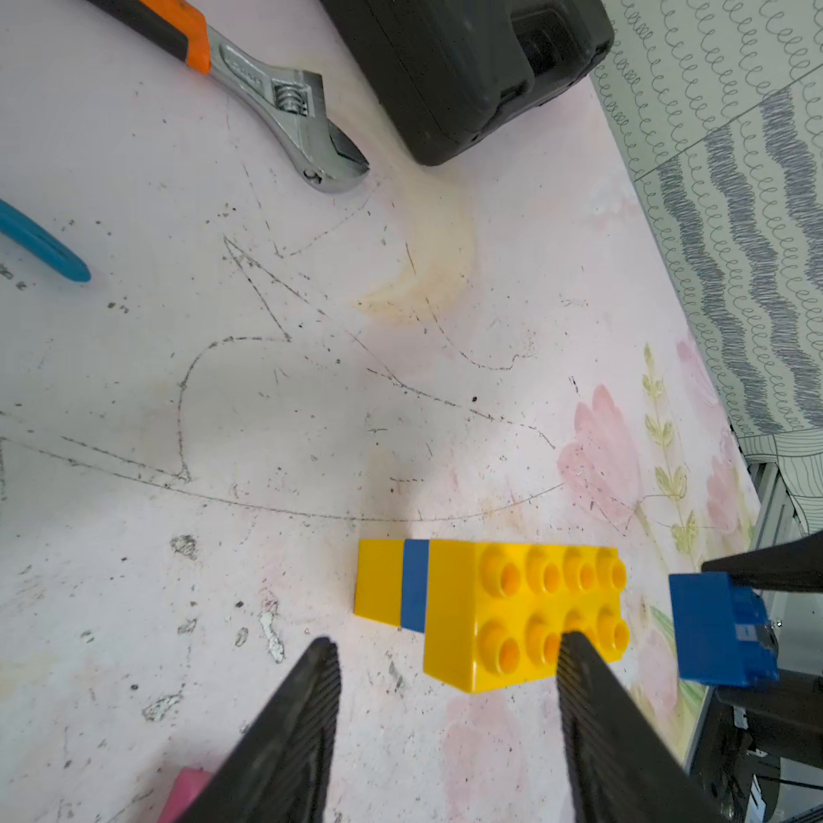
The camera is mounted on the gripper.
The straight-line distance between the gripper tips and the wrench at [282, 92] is 10 inches.
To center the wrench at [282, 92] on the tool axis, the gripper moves 3 inches to the left and 4 inches up.
